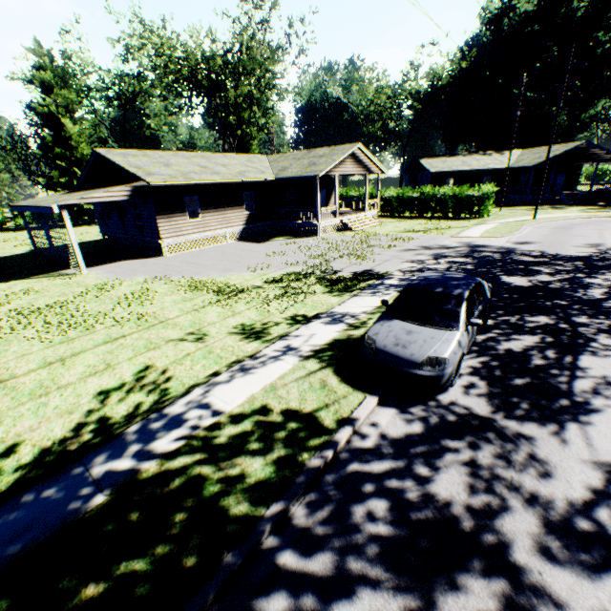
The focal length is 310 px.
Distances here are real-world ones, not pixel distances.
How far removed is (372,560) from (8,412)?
738 cm

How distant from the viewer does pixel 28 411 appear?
20.4ft

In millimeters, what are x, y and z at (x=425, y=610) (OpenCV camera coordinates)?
(1202, 3060, 3064)

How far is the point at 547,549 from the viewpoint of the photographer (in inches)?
138

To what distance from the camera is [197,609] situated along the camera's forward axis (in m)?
3.08

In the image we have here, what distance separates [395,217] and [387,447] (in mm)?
31721

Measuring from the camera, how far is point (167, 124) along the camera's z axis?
76.1 meters

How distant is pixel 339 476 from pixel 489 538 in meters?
1.91

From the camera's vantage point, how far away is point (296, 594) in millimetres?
3246

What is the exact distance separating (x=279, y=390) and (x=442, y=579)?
12.4ft

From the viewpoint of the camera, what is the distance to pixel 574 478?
4270 millimetres

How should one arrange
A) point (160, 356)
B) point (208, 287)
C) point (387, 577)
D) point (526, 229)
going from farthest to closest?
1. point (526, 229)
2. point (208, 287)
3. point (160, 356)
4. point (387, 577)

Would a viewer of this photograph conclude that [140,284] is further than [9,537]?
Yes

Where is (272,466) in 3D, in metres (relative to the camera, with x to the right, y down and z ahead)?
(-0.50, 2.42, 4.59)

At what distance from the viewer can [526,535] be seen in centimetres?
364

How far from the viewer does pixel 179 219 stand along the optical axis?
65.7 ft

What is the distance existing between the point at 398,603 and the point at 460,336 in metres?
4.42

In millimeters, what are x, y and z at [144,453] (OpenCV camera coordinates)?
(-2604, 2403, 4945)

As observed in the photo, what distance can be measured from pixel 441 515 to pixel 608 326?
26.5 feet

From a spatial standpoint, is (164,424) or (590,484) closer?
(590,484)

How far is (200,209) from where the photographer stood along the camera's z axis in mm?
21016

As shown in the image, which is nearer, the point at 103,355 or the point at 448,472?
the point at 448,472

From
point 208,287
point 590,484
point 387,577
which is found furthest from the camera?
point 208,287
